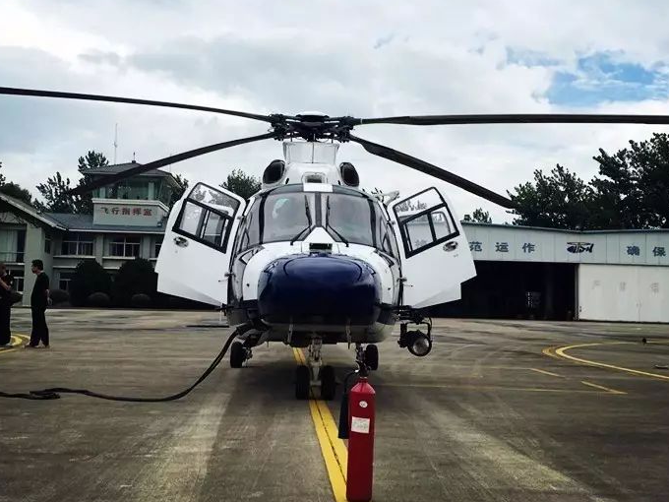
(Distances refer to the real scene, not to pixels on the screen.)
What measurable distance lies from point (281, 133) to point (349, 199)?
224 centimetres

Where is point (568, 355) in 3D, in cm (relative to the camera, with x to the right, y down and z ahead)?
(593, 266, 1944)

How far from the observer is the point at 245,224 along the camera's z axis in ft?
35.3

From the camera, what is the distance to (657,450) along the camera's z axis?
7220mm

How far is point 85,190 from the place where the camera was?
10496mm

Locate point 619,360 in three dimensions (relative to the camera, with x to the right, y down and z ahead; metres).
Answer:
(6.85, 2.64, 18.44)

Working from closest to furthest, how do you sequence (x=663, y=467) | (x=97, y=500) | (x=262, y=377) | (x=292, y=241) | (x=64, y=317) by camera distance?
(x=97, y=500) → (x=663, y=467) → (x=292, y=241) → (x=262, y=377) → (x=64, y=317)

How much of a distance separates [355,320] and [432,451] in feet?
6.49

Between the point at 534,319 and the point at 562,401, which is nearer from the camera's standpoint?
the point at 562,401

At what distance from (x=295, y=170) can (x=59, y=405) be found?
4875mm

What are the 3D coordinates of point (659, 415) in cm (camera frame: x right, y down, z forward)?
(398, 202, 939)

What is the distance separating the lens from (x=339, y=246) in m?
9.38

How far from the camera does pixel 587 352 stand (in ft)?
68.6

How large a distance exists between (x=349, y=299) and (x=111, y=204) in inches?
2197

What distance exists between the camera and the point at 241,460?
20.8 feet

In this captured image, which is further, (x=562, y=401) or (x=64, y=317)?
(x=64, y=317)

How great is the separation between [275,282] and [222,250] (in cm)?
285

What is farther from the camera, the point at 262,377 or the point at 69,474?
the point at 262,377

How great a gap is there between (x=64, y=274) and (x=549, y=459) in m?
59.2

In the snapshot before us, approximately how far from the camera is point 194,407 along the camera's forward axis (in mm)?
9052

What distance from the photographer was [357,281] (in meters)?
8.20

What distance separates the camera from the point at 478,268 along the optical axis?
2282 inches

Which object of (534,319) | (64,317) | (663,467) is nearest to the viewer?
(663,467)
